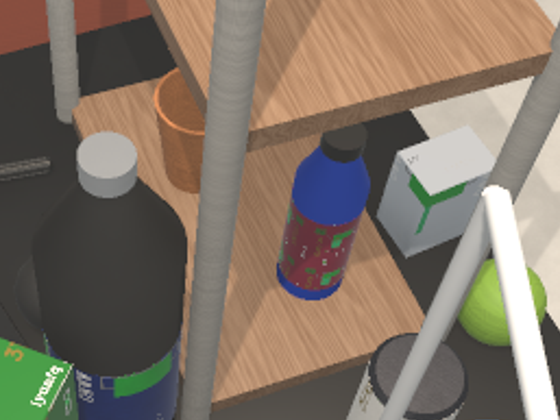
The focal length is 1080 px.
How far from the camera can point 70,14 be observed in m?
0.86

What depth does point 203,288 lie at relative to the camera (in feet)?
2.08

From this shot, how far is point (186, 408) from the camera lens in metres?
0.77

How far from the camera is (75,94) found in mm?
930

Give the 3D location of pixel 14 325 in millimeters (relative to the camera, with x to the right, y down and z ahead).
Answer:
(-206, 89, 817)

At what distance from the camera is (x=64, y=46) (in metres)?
0.88

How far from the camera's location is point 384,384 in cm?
69.4

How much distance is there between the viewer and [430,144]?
0.87 metres

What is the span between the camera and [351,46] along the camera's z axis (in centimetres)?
58.7

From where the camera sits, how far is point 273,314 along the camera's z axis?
83.9 cm
